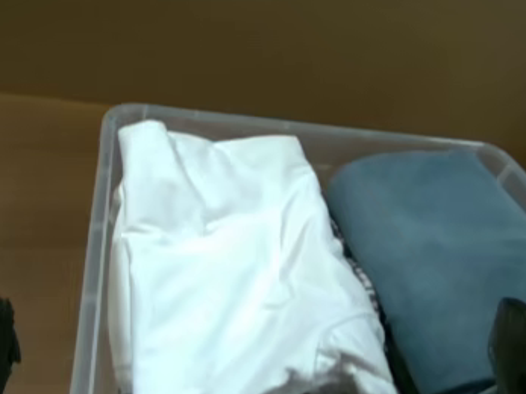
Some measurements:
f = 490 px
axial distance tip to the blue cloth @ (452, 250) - 22 centimetres
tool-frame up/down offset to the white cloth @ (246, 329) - 13 centimetres down
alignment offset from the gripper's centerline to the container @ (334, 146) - 7 centimetres to the right / 12 centimetres down
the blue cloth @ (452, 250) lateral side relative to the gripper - right
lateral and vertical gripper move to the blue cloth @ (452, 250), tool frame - 14 centimetres to the right / 15 centimetres down
